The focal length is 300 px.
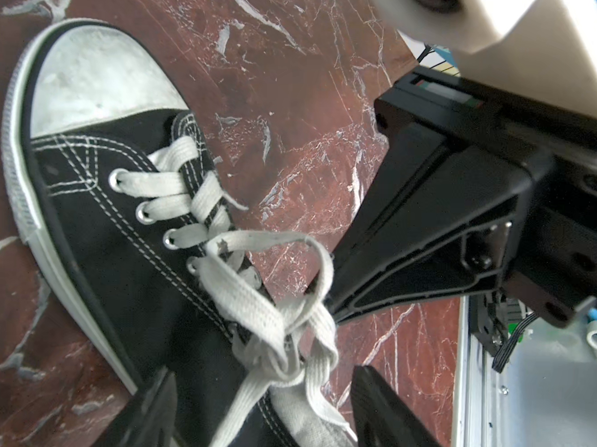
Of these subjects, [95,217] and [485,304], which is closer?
[95,217]

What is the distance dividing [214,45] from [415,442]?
0.251m

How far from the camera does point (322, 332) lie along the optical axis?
0.383ft

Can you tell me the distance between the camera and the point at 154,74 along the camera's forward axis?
0.136 metres

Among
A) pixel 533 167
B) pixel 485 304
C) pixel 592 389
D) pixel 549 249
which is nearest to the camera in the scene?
pixel 533 167

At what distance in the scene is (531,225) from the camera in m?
0.116

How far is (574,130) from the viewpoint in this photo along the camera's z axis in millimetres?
101

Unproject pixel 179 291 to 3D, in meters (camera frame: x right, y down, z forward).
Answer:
(-0.056, 0.030, 0.136)

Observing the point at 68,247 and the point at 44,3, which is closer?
the point at 68,247

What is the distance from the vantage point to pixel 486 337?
1.229 ft

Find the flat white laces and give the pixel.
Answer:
[253, 308]

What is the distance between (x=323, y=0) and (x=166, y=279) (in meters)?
0.377

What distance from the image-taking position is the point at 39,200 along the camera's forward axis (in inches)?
4.18

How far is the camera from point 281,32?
0.945 feet

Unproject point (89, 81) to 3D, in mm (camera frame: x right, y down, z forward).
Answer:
(-89, -57, 115)

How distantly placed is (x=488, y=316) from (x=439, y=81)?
0.342 meters

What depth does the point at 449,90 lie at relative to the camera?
0.421ft

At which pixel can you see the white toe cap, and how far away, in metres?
(93, 79), 0.116 metres

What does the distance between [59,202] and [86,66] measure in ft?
0.184
